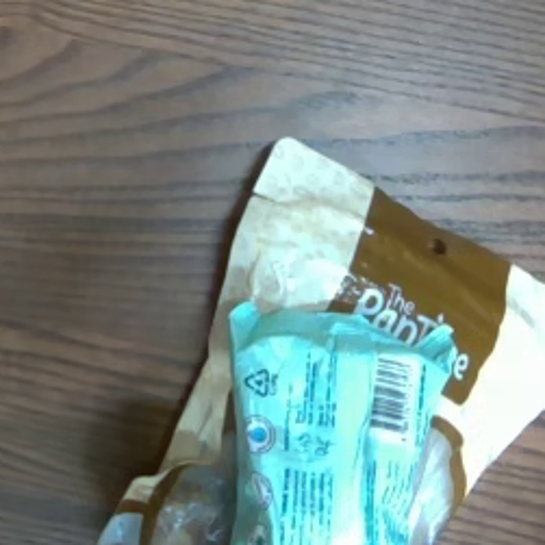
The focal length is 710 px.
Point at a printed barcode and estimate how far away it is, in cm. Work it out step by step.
Pixel: (391, 409)
Endpoints: (388, 431), (398, 358)
Apparent size = sqrt((398 - 388)^2 + (431 - 358)^2) = 74 px
Physical size: about 2.5 cm
Depth = focal length * physical size / apparent size = 710 * 2.5 / 74 = 24.0 cm
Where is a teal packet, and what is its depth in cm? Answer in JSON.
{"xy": [337, 387], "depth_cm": 24.3}
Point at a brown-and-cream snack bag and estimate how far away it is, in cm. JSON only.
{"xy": [333, 252], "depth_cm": 26.2}
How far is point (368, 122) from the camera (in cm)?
29.7
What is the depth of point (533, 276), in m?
0.297
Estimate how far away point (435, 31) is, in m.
0.297
